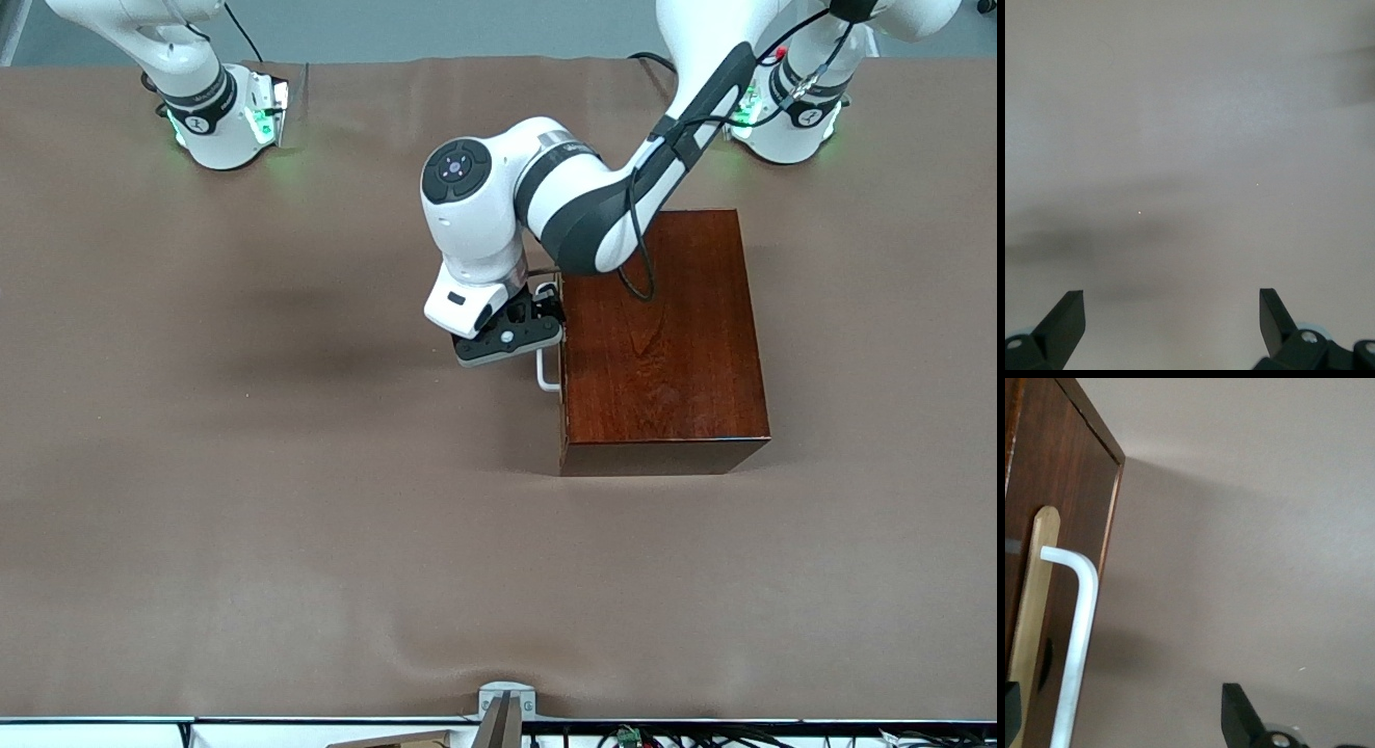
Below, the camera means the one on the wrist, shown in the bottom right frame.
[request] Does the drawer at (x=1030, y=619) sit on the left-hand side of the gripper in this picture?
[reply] yep
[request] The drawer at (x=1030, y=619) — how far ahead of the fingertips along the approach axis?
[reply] 1.9 cm
